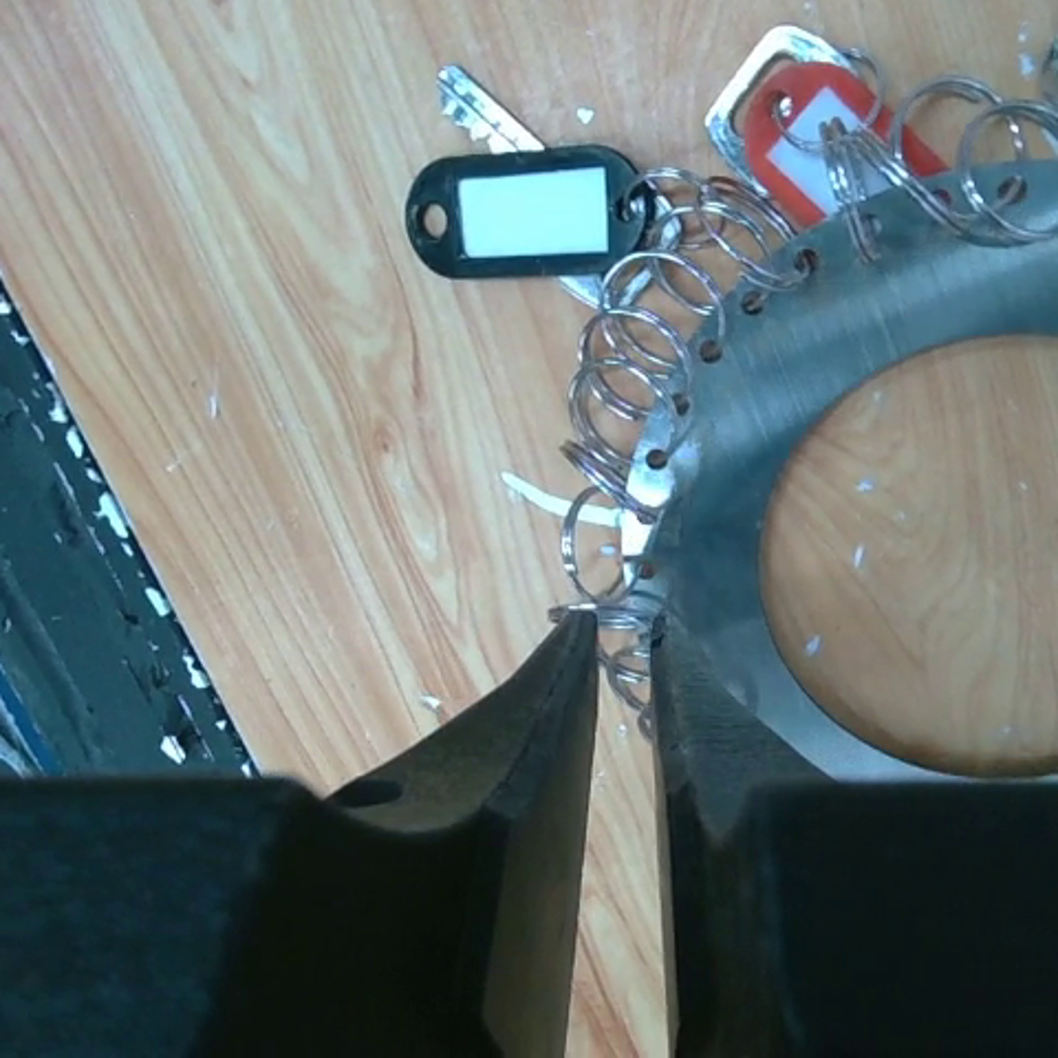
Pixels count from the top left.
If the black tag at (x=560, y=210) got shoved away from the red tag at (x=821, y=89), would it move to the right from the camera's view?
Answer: no
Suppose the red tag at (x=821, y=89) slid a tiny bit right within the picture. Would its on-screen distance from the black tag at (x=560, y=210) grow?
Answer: yes
